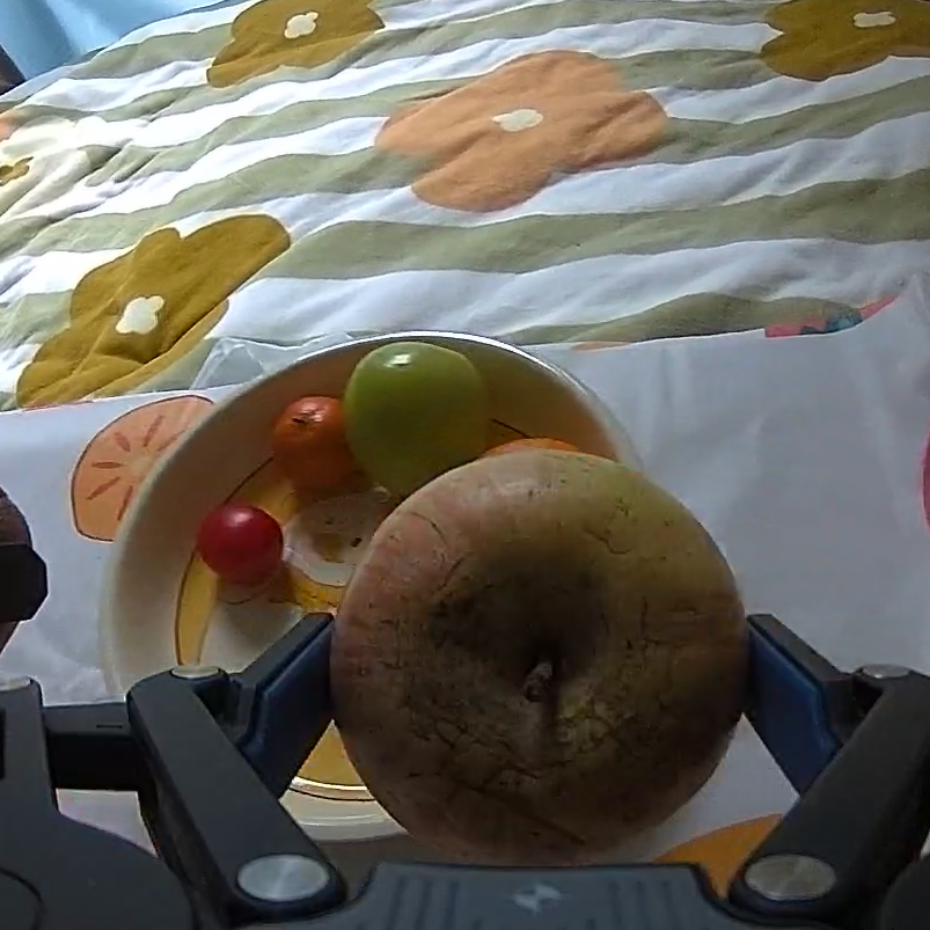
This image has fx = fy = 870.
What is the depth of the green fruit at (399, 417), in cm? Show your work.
Real span: about 5.3 cm
Opposite edges: (349, 444), (479, 375)
Span in pixels = sqrt((479 - 349)^2 + (444 - 375)^2) = 147 px
Distance from the camera = focal length * real span / span in pixels = 870 * 5.3 / 147 = 31.4 cm
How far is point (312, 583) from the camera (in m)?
0.310
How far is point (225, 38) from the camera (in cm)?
111.3
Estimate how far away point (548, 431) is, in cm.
31.9
